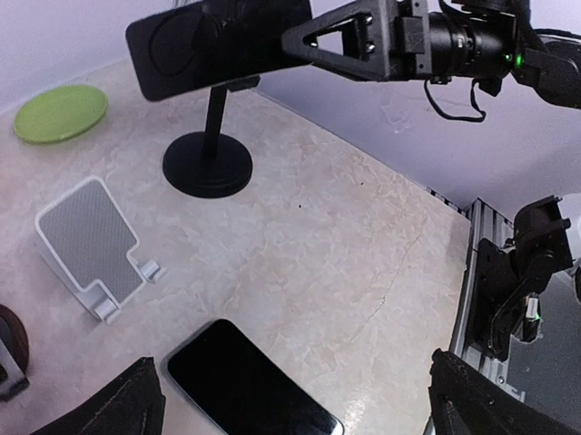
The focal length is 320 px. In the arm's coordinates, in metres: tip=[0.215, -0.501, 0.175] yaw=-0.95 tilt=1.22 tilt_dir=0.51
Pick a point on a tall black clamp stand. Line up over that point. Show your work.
Tall black clamp stand: pixel (206, 163)
Where the gripper would land: (235, 422)
Offset right in the picture ≈ -0.062 m
Offset up in the picture ≈ 0.273 m
Picture right, in the arm's axes = (cos(yaw), sin(yaw)) = (cos(-0.95), sin(-0.95)) = (0.582, -0.813)
Picture up, in the arm's axes = (-sin(yaw), cos(yaw)) = (0.813, 0.582)
Move = offset right · picture right + offset up · picture up = -0.062 · (0.582, -0.813) + 0.273 · (0.813, 0.582) = (0.186, 0.209) m
Goal = tip + move = (0.215, -0.501) + (0.186, 0.209) = (0.401, -0.292) m
Length of the move = √(0.186² + 0.209²) = 0.280 m
Lined up before moving (within 0.02 m)? 0.280 ≥ 0.02, so no
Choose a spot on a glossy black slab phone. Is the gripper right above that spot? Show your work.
Glossy black slab phone: pixel (209, 43)
Where the gripper would land: (235, 422)
Offset right in the picture ≈ -0.069 m
Offset up in the picture ≈ 0.214 m
Picture right, in the arm's axes = (cos(yaw), sin(yaw)) = (cos(-0.95), sin(-0.95)) = (0.582, -0.813)
Picture up, in the arm's axes = (-sin(yaw), cos(yaw)) = (0.813, 0.582)
Move = offset right · picture right + offset up · picture up = -0.069 · (0.582, -0.813) + 0.214 · (0.813, 0.582) = (0.134, 0.181) m
Goal = tip + move = (0.215, -0.501) + (0.134, 0.181) = (0.349, -0.320) m
Length of the move = √(0.134² + 0.181²) = 0.225 m
Lined up (within 0.02 m)? 0.225 ≥ 0.02, so no
